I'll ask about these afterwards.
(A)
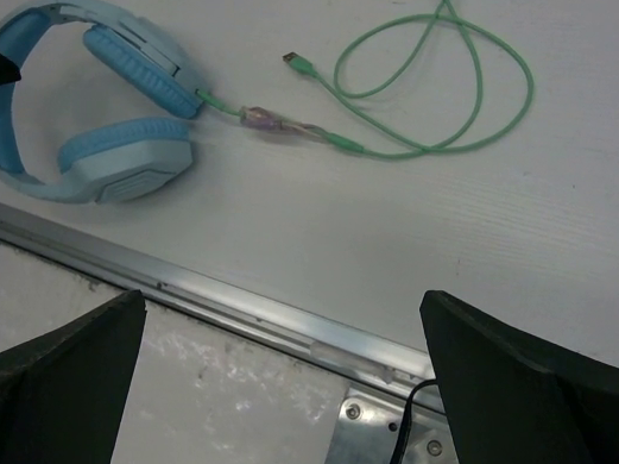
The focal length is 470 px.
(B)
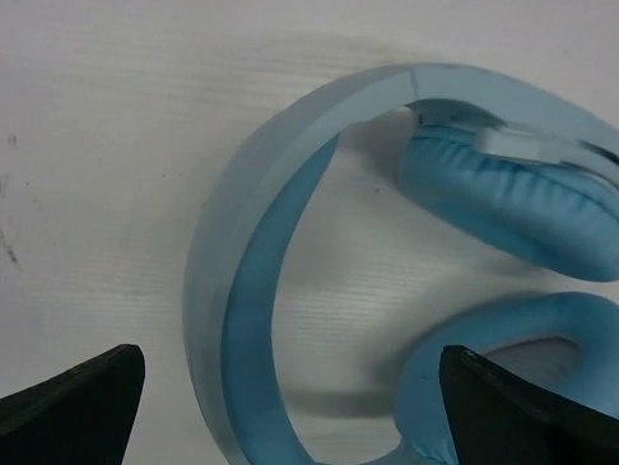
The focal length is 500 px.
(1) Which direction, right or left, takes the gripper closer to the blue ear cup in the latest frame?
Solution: Right.
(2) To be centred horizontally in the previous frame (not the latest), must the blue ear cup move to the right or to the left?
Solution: Right.
